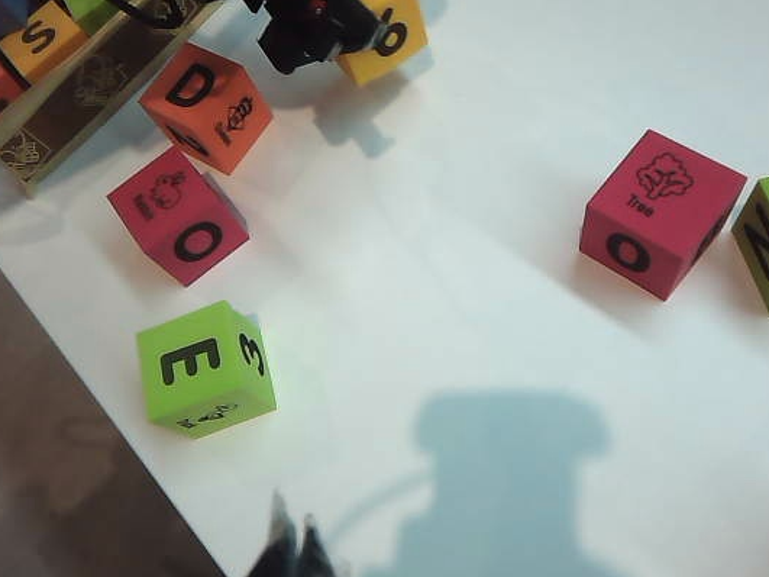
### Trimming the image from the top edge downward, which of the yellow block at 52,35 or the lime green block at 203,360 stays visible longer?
The lime green block.

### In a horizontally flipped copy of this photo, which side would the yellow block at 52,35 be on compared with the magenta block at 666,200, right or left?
Right.

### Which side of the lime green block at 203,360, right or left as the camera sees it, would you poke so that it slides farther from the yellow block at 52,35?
Left.

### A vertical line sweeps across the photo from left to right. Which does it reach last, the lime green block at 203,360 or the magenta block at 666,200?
The magenta block.

